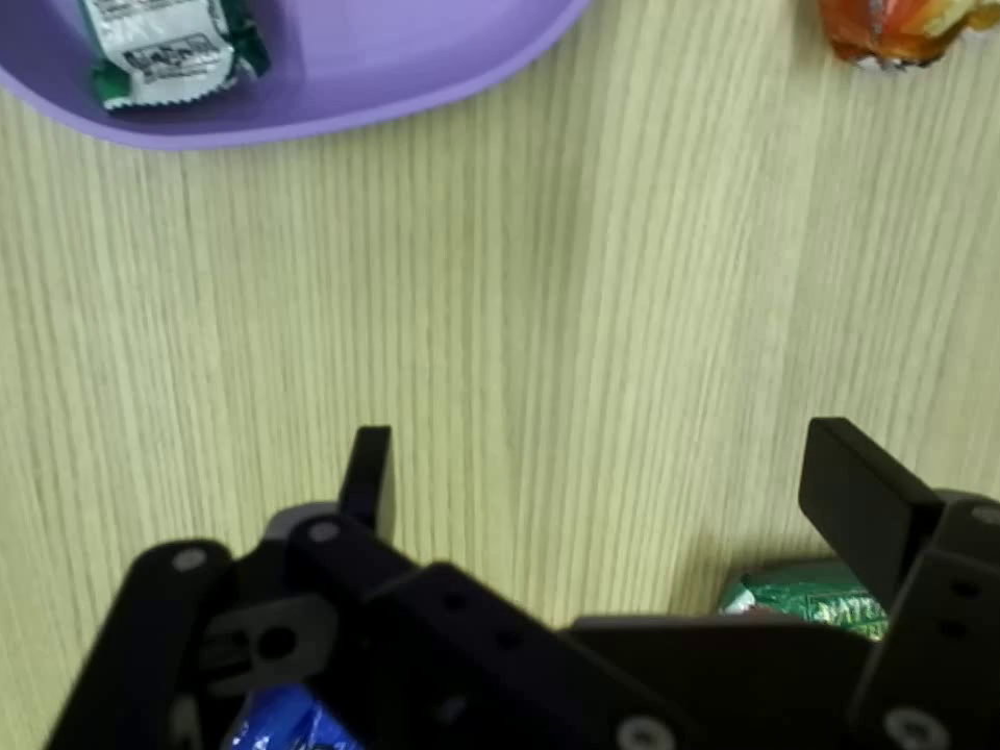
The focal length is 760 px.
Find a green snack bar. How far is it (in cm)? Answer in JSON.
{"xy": [178, 45], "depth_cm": 19.8}
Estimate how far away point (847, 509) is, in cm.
14.1
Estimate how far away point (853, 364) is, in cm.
25.9
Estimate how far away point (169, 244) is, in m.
0.24
